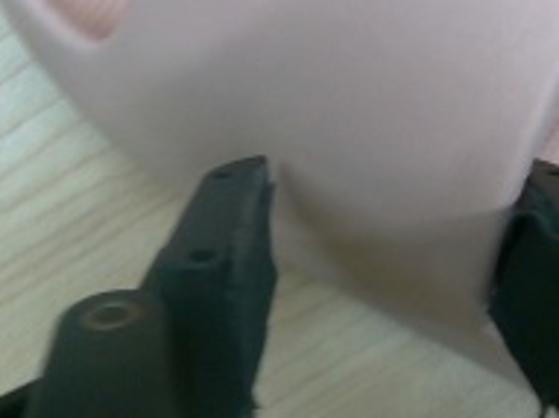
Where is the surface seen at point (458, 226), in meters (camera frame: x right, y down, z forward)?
(0.030, 0.003, 0.103)

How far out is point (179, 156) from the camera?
5.71 inches

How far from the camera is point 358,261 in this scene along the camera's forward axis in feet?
0.426

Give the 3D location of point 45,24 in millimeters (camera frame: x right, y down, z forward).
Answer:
(-52, -41, 147)

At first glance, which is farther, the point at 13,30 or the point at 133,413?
the point at 13,30

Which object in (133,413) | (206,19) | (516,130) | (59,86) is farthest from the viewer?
(59,86)

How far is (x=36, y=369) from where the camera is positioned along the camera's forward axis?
165 millimetres

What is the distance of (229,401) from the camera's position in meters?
0.080

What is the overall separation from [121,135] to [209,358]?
90 millimetres

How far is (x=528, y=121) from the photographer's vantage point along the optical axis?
0.093 metres

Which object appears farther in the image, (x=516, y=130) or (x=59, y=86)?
(x=59, y=86)

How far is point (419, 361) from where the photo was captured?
0.517 ft

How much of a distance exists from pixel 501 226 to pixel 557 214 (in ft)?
0.045

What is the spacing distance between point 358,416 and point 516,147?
9.1 centimetres

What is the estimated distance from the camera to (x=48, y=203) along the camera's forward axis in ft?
0.538

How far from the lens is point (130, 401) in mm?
63

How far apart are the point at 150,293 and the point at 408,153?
0.048 metres

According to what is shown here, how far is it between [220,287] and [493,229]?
47 millimetres

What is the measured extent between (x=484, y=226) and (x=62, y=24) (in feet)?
0.341

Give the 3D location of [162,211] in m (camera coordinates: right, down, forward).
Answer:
(-0.029, 0.001, 0.162)

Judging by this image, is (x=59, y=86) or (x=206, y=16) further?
(x=59, y=86)

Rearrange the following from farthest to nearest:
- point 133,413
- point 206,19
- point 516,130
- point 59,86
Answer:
point 59,86
point 206,19
point 516,130
point 133,413

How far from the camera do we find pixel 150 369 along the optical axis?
68 mm
